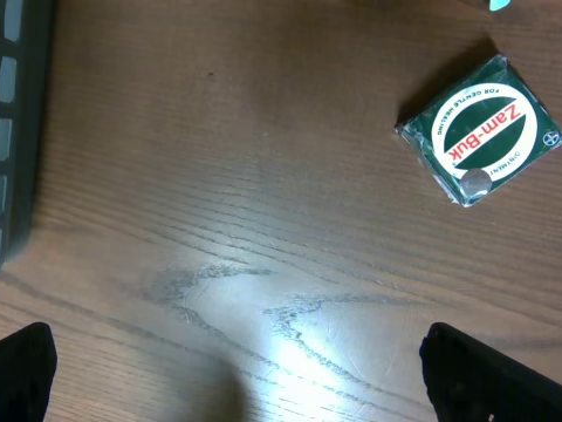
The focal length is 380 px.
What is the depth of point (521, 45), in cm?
22.5
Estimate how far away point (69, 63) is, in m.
0.275
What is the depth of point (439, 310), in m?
0.260
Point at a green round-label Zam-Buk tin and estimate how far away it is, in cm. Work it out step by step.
Pixel: (485, 129)
Opposite edges: (450, 89), (512, 176)
Span in the image = sqrt((512 - 450)^2 + (176 - 89)^2) = 107 px
True span: about 6.1 cm
Depth = focal length * true span / span in the image = 380 * 6.1 / 107 = 21.7 cm
